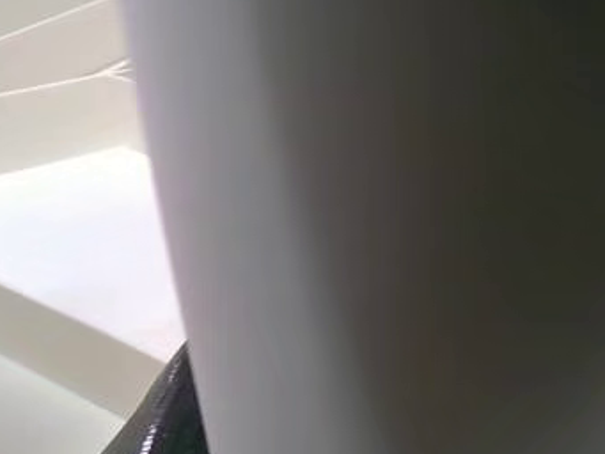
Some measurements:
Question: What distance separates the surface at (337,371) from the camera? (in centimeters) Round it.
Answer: 6 centimeters

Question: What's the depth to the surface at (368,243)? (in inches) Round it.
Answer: 2 inches

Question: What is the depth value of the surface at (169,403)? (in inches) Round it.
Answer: 3 inches

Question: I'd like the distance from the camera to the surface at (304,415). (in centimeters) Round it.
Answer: 6 centimeters

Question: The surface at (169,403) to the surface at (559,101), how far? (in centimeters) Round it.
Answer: 4 centimeters

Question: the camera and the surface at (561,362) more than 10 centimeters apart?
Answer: no

